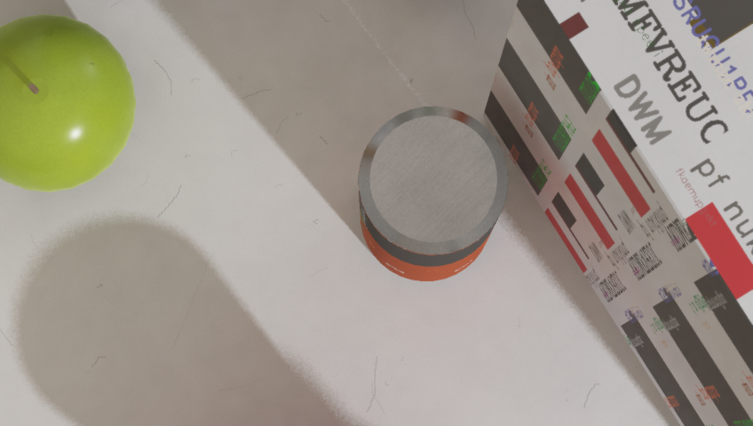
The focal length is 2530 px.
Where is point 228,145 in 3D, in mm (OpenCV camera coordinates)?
(-60, -27, 1027)

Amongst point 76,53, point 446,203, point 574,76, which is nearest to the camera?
point 574,76

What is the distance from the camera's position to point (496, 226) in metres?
1.024

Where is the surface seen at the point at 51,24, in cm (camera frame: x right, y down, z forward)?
(-12.6, -7.3, 97.9)

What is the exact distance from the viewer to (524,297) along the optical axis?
3.349 feet

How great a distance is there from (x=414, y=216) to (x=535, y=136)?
6.0 cm

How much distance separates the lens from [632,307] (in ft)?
3.091

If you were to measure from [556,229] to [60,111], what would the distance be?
206mm

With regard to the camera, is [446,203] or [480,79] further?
[480,79]

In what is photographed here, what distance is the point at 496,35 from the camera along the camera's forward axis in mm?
1032

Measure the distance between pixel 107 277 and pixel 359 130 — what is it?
0.386 feet

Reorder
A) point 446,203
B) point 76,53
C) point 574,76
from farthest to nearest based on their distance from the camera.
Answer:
point 76,53
point 446,203
point 574,76

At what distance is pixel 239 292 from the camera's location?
1.021 m

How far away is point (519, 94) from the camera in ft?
2.935

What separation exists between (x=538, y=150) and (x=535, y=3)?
0.186 metres

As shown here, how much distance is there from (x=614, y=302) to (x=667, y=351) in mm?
65

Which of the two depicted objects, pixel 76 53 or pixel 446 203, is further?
pixel 76 53

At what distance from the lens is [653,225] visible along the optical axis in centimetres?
78.6

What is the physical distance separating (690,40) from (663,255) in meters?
0.090

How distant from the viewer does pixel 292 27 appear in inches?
40.62

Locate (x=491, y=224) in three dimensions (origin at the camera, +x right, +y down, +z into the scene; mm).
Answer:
(41, 4, 893)

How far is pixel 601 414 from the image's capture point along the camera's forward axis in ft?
3.333

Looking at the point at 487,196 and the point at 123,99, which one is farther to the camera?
the point at 123,99
